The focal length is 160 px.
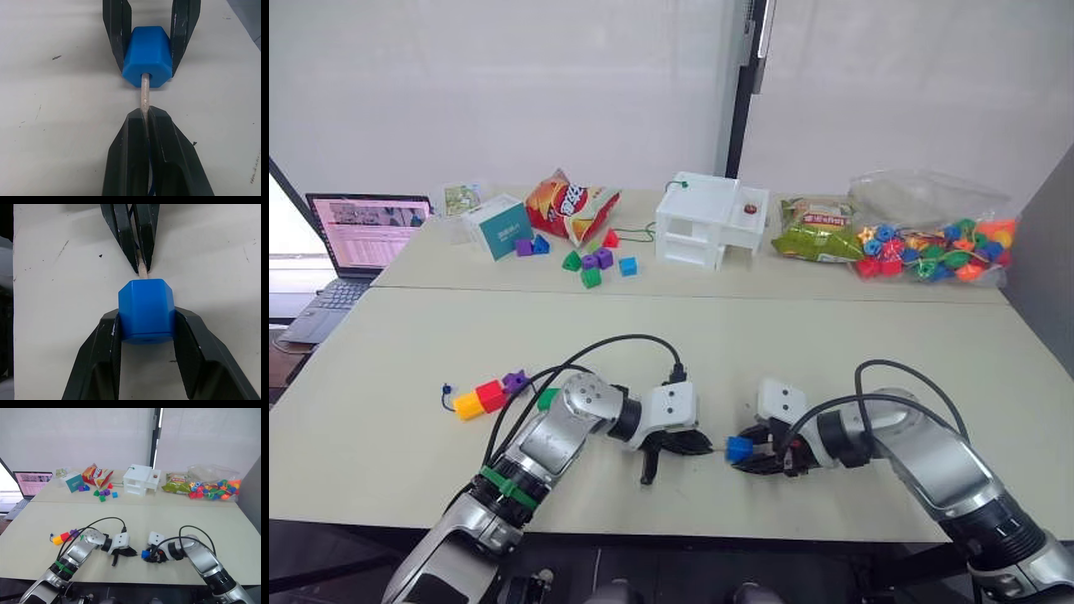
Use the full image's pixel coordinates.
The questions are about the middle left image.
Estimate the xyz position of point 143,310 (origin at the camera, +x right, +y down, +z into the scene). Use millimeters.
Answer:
(6, 5, 76)

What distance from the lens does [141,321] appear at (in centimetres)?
7.5

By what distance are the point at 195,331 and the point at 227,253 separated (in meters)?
0.076

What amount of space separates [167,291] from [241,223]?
0.288ft

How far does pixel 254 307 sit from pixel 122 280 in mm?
84

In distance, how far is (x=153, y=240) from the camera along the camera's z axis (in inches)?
4.06

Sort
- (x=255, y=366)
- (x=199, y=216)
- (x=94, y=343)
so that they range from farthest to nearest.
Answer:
(x=199, y=216) > (x=255, y=366) > (x=94, y=343)

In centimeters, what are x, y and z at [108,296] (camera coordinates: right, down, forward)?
(-1.4, -0.3, 10.7)

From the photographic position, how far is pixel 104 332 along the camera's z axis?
0.225 ft

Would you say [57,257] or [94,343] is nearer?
[94,343]

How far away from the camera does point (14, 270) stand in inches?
4.90

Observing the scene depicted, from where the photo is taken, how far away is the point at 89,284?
0.112 metres

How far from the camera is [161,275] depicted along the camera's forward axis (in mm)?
107

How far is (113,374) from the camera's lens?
6.2 centimetres

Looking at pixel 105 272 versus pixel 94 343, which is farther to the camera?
pixel 105 272

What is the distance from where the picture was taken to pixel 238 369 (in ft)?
0.189

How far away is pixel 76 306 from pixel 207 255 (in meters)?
0.097

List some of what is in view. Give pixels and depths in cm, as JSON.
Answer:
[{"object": "blue block", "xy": [146, 308], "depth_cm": 7.6}]
